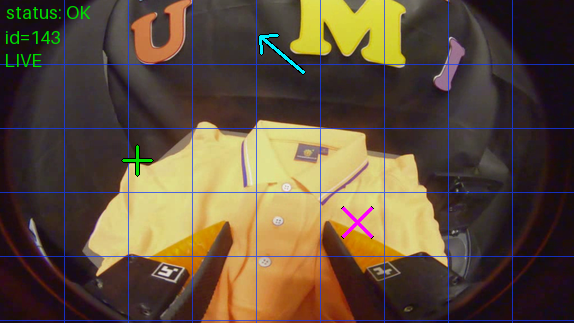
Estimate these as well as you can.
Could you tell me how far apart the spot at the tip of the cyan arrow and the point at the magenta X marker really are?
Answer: Taking depth into account, the spot at the tip of the cyan arrow and the point at the magenta X marker are 56.4 centimetres apart.
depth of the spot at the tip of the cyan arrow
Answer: In camera coordinates, the spot at the tip of the cyan arrow has a depth of 40.5 centimetres.
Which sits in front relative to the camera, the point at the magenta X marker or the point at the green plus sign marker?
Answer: Looking at the point at the magenta X marker and the point at the green plus sign marker, the camera sits closer to the point at the magenta X marker.
